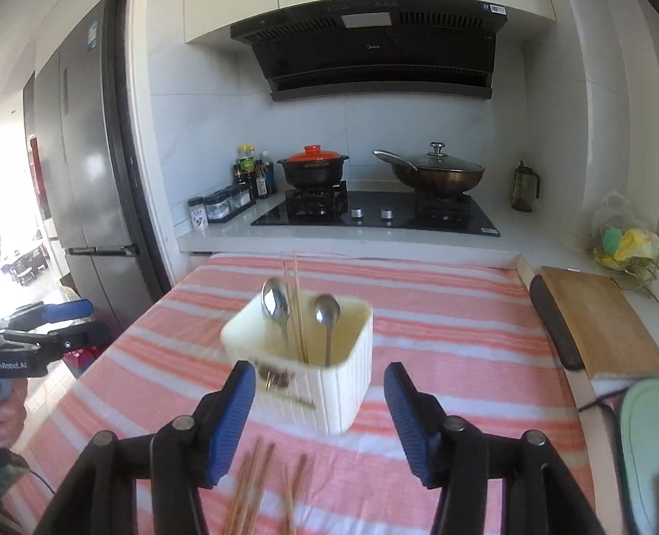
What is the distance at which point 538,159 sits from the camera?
832 millimetres

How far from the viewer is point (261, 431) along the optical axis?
0.326m

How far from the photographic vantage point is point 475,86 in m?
0.834

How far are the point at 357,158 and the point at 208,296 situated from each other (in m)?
0.870

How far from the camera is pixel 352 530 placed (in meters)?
0.204

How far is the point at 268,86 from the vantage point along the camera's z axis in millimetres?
1113

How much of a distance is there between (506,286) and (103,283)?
157.0 cm

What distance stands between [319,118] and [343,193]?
396 mm

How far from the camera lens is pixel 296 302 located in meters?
0.398

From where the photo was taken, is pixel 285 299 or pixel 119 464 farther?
pixel 285 299

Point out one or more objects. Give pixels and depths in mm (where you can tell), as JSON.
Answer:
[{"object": "pink striped cloth", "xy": [441, 303], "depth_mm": 548}, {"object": "cream utensil holder", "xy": [309, 368], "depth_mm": 270}, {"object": "fridge", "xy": [83, 161]}, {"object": "green mat", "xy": [657, 454]}, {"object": "stove", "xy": [380, 212], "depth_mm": 905}, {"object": "wooden cutting board", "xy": [596, 321]}]

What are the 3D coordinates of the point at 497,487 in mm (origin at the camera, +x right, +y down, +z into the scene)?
(197, 244, 217)

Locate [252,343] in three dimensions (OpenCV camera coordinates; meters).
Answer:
(-0.104, 0.101, 0.370)

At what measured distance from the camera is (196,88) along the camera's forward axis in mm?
859

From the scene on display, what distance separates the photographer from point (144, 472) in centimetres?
6.0

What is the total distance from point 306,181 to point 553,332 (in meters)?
0.833

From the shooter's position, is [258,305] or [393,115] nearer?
[258,305]
